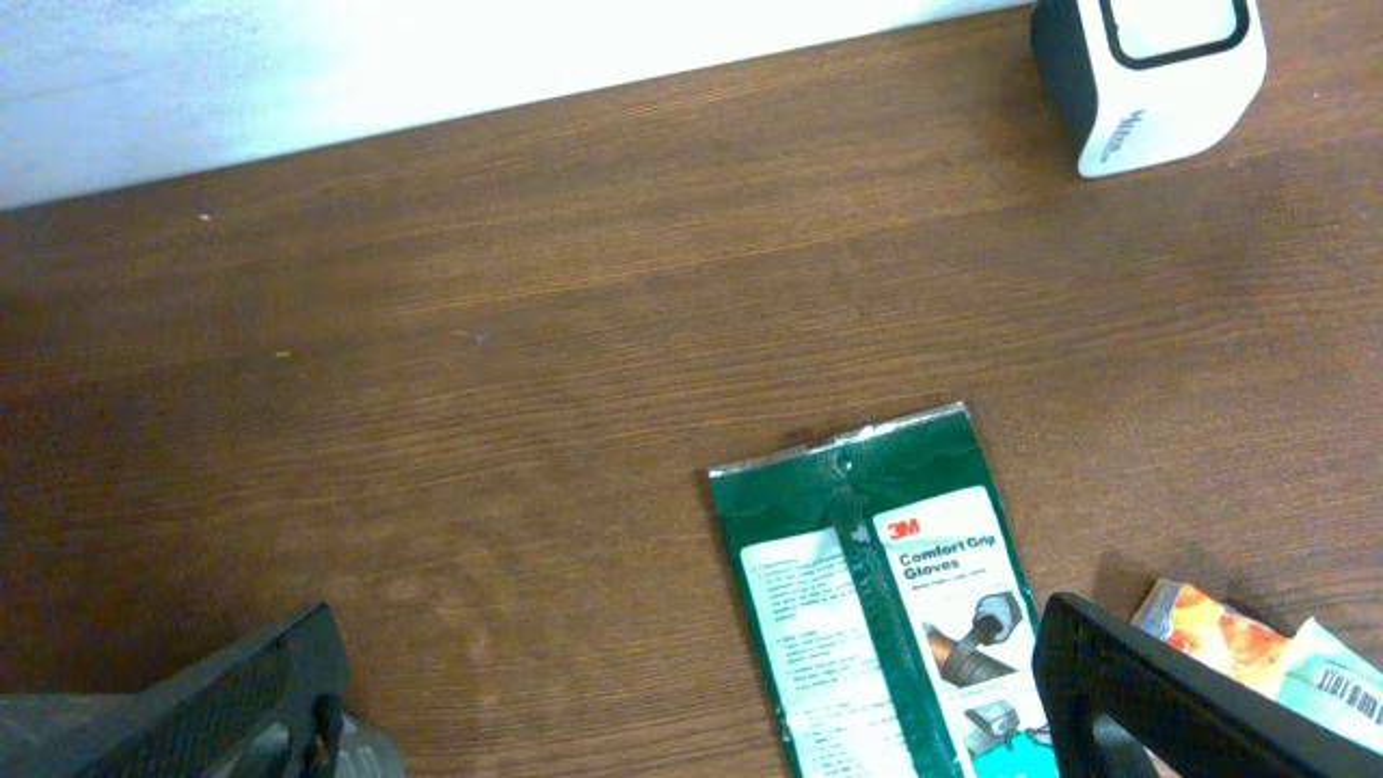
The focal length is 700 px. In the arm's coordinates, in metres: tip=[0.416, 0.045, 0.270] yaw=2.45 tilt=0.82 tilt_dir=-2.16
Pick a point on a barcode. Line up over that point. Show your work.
Barcode: at (1336, 683)
Spot straight below the gripper: (749, 646)
Offset right in the image ≈ 0.256 m
Offset up in the image ≈ -0.014 m
Image right, in the arm's axes = (cos(yaw), sin(yaw)) = (cos(2.45), sin(2.45)) = (-0.770, 0.638)
Image up, in the arm's axes = (-sin(yaw), cos(yaw)) = (-0.638, -0.770)
Move = offset right · image right + offset up · image up = 0.256 · (-0.770, 0.638) + (-0.014) · (-0.638, -0.770) = (-0.188, 0.174) m
New position = tip + move = (0.416, 0.045) + (-0.188, 0.174) = (0.228, 0.219) m
Length of the move = √((-0.188)² + 0.174²) = 0.256 m
Lined up before the move (within 0.02 m)? 0.256 ≥ 0.02, so no
